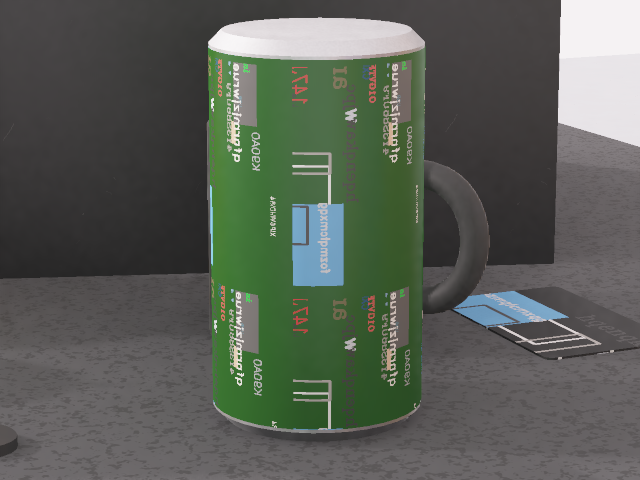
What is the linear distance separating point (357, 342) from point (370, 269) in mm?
22

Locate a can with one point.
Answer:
(317, 225)

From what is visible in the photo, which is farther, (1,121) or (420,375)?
(1,121)

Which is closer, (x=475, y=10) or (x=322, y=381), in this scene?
(x=322, y=381)

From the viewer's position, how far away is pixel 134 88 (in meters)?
0.77

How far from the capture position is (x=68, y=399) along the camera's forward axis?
629 mm

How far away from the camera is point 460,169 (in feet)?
2.60

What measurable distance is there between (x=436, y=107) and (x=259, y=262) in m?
0.23

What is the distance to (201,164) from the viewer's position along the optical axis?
0.78m

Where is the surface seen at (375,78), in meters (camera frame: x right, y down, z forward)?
(0.016, -0.047, 0.563)

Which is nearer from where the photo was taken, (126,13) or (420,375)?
(420,375)

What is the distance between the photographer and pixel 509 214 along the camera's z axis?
80.0 centimetres

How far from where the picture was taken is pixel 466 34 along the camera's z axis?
781mm

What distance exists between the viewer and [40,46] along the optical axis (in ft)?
2.50

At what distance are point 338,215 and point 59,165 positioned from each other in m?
0.23

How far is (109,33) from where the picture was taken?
765mm

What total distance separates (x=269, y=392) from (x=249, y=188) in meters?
0.06

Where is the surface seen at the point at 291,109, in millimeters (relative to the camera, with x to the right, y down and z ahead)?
(-8, -38, 561)
